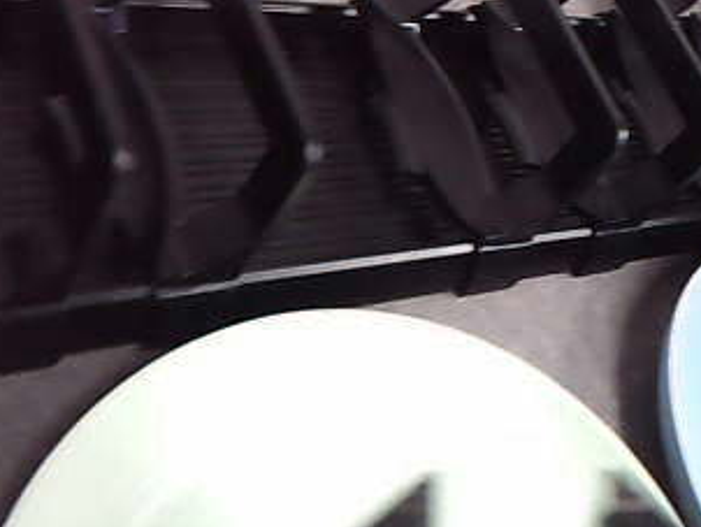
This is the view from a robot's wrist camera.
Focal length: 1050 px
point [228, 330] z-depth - 0.289 meters
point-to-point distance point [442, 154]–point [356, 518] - 0.135 meters
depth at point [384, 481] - 0.310 meters
